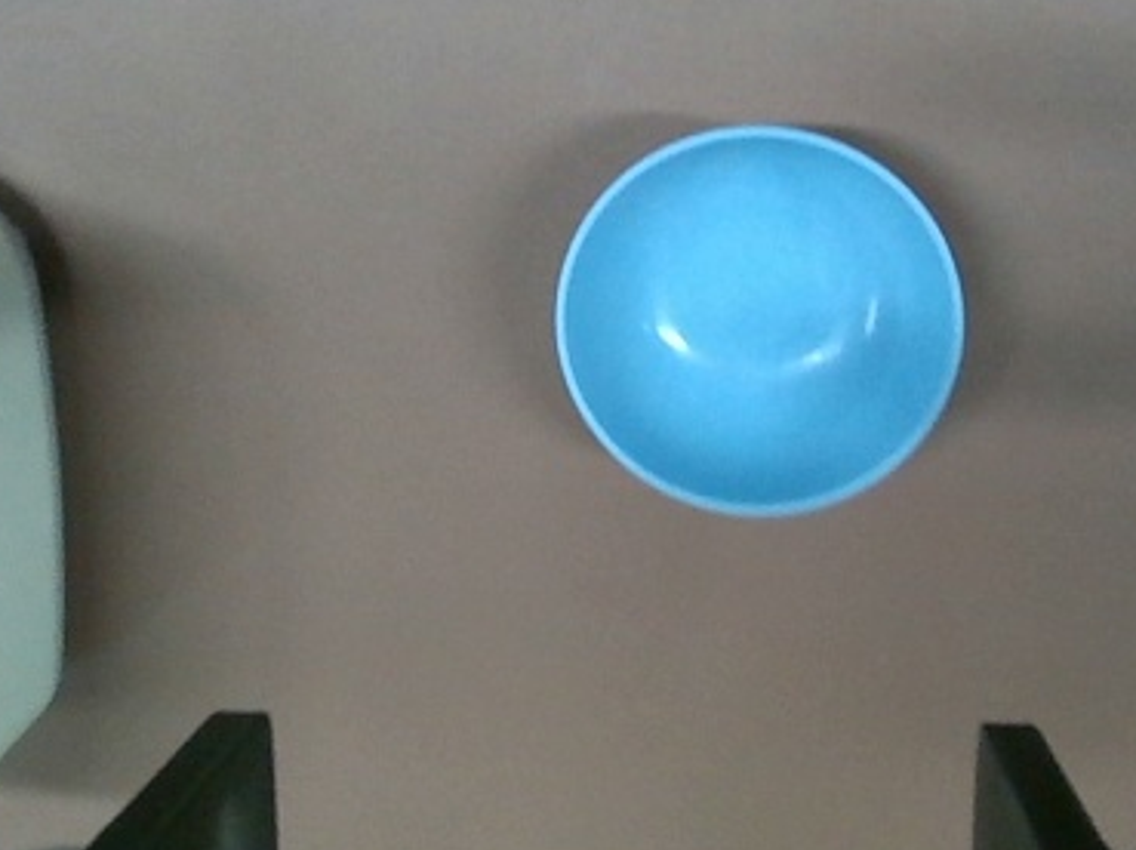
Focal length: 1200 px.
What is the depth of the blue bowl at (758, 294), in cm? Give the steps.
Actual size: about 13.6 cm
Edge pixels: (555, 321), (962, 321)
Apparent size = 962 - 555 = 407 px
Distance = focal length * actual size / apparent size = 1200 * 13.6 / 407 = 40.1 cm
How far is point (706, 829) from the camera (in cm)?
53.0
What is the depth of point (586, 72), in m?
0.428
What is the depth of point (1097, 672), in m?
0.493
